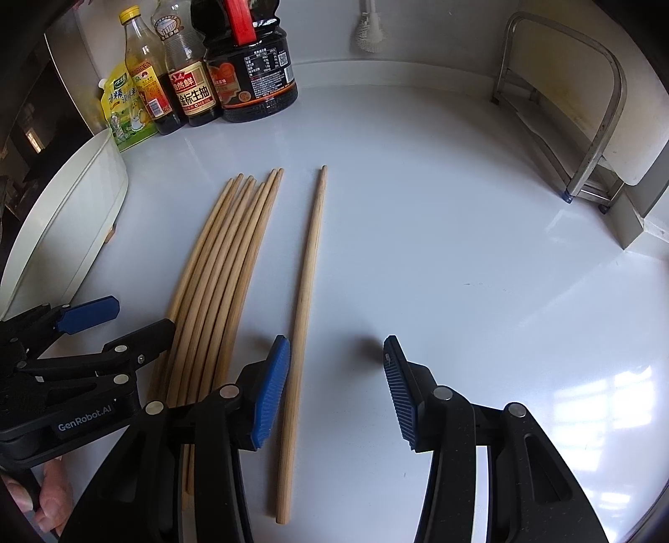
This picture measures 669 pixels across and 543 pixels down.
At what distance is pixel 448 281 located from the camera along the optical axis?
14.1 cm

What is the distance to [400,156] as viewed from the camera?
195 mm

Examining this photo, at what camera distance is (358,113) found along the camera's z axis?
0.23 metres

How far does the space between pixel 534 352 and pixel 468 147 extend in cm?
19.2

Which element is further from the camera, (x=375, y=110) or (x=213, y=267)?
(x=375, y=110)

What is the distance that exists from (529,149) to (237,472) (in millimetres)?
353

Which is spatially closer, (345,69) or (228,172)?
(228,172)

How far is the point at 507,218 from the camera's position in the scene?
15.8 centimetres

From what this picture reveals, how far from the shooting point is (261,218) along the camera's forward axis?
6.58 inches

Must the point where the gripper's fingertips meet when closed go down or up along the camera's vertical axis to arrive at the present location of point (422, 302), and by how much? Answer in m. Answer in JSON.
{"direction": "up", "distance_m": 0.027}

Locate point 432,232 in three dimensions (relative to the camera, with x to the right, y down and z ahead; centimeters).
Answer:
(6.2, -3.4, 15.7)

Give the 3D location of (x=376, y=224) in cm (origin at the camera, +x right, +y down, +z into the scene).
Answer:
(2.7, -3.9, 16.3)

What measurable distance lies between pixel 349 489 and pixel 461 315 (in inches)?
4.34

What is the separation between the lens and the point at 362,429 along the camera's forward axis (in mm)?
110

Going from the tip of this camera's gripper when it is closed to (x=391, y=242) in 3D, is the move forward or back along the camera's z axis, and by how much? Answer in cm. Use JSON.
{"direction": "forward", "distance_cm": 2.7}

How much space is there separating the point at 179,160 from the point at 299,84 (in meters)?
0.20

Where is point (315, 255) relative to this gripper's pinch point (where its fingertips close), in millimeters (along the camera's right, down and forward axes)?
(-13, -54, 26)

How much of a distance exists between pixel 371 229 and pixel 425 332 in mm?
73

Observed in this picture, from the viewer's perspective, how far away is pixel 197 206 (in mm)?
190

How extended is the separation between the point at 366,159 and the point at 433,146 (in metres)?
0.07

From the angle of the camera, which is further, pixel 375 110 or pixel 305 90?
pixel 305 90

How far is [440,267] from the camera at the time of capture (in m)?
0.14

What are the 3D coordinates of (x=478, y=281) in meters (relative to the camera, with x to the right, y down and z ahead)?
(0.086, -0.002, 0.139)

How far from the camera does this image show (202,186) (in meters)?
0.20

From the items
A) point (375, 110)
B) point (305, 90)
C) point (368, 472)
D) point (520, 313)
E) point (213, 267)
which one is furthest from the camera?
point (305, 90)

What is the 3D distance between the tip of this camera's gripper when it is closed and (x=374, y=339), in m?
0.02

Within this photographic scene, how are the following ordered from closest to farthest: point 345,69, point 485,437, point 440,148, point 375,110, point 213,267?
point 485,437, point 213,267, point 440,148, point 375,110, point 345,69
